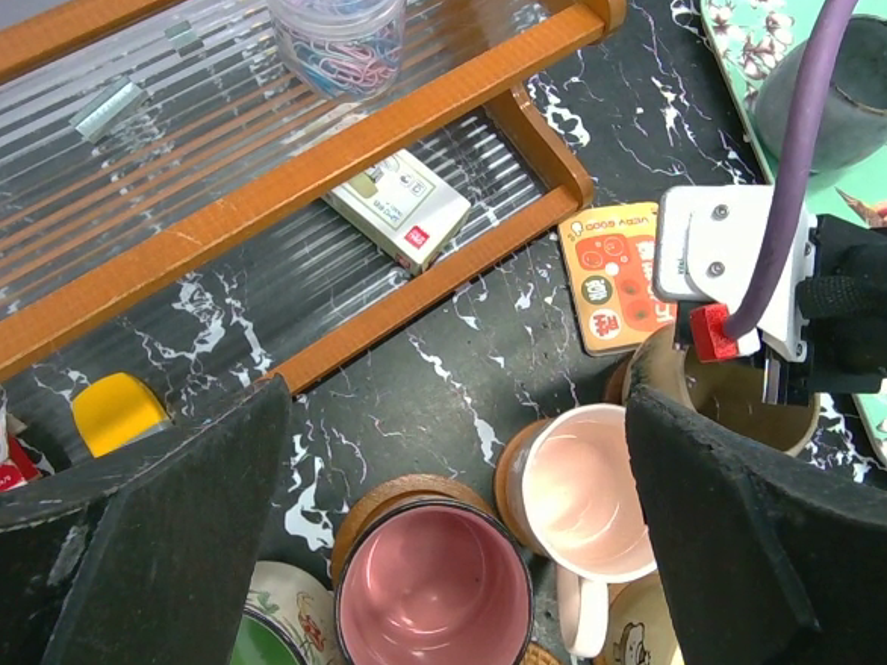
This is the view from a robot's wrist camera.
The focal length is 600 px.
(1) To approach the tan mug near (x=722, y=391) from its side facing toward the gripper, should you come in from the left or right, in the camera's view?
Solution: Left.
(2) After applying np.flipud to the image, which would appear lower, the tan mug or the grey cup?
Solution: The grey cup.
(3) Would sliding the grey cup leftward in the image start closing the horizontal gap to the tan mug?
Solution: Yes.
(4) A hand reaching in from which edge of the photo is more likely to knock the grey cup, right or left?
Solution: Right.
